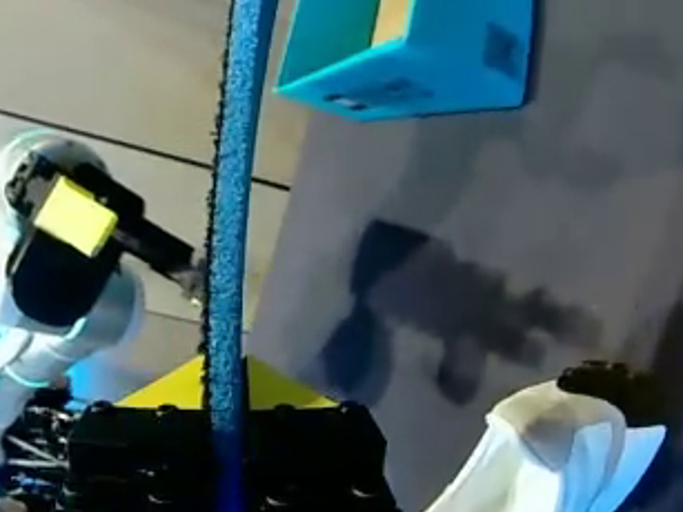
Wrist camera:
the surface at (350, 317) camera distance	62 cm.
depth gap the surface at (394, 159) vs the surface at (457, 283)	15 cm.
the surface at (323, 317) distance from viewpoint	69 cm.
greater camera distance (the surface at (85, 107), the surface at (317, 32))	The surface at (85, 107).
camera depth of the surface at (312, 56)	67 cm.
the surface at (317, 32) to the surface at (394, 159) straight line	25 cm.
